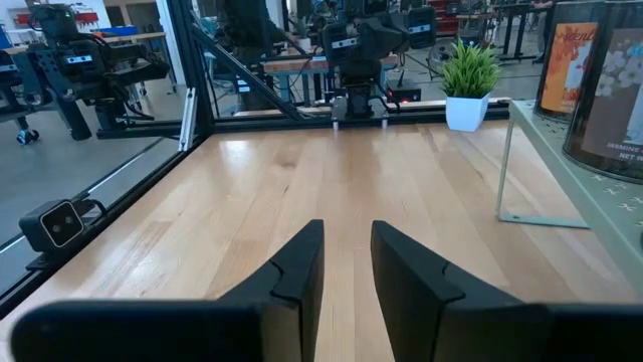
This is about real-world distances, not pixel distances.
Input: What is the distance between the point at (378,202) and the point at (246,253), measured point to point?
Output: distance from the point at (378,202) to the point at (246,253) is roughly 198 millimeters
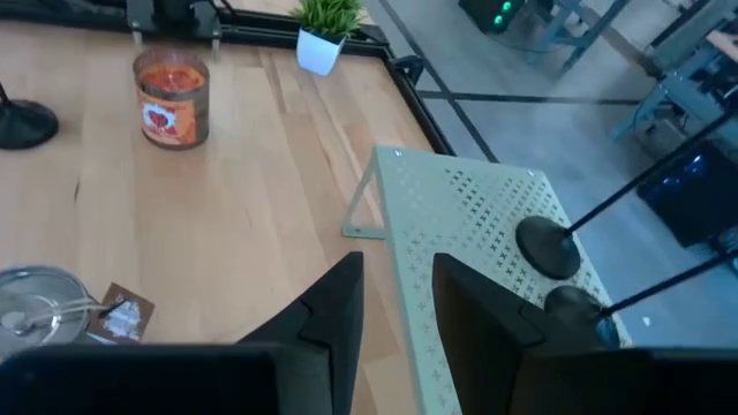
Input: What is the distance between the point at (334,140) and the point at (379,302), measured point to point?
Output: distance from the point at (334,140) to the point at (379,302) is roughly 253 millimeters
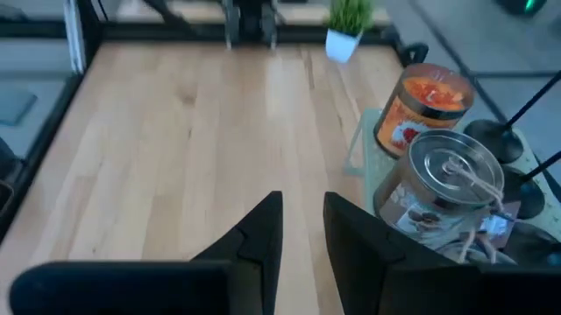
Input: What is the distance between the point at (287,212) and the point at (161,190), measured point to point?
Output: distance from the point at (287,212) to the point at (161,190) is roughly 200 millimeters
